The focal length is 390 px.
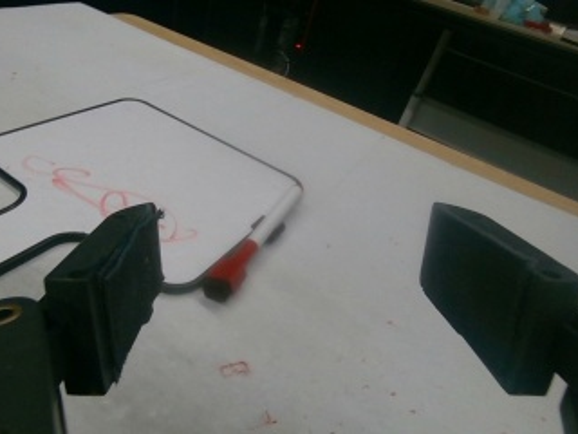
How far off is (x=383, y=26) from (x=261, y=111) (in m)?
1.451

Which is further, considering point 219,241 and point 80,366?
point 219,241

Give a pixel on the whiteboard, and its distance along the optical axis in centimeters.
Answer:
(114, 154), 29.6 centimeters

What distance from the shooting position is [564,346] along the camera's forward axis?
73 millimetres

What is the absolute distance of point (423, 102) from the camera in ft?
5.328

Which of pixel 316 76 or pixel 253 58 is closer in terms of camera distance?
pixel 253 58

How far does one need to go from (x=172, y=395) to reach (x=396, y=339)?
0.129 meters

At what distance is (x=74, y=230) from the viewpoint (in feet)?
0.741

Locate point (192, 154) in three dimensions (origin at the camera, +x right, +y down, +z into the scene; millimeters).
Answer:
(-81, -52, 323)

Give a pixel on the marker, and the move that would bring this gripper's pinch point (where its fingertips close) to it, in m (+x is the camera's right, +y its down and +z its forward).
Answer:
(251, 248), offset (-0.024, 0.011, 0.126)

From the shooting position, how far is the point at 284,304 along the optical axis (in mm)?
229

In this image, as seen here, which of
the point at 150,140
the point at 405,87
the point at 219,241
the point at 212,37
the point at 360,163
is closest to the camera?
the point at 219,241

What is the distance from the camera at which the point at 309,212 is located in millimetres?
306

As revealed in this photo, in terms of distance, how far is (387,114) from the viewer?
5.702ft

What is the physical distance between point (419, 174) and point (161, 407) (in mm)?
325

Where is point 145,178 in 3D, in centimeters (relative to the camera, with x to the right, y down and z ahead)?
(-10.6, -2.9, 28.2)

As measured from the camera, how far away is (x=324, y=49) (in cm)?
188.0

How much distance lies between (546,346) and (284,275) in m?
0.180

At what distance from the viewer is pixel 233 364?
19.1 centimetres
